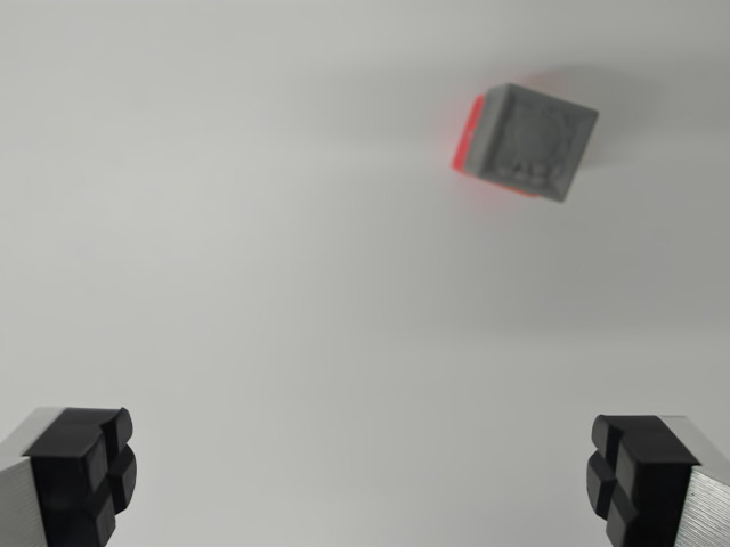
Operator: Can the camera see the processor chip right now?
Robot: No
Operator: What distance is the spot at pixel (640,401) from the camera at? Reply in plain English.
Robot: The spot at pixel (640,401) is at a depth of 0.488 m.
Operator: Please report the distance between the lens and the spot at pixel (351,209). Reply in plain English.
Robot: The distance between the camera and the spot at pixel (351,209) comes out to 0.446 m.
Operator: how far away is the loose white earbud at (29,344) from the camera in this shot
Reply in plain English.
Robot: I don't see a loose white earbud.
Operator: Depth to the white desk at (285,262), please. Reply in plain English.
Robot: The estimated depth of the white desk at (285,262) from the camera is 0.456 m.
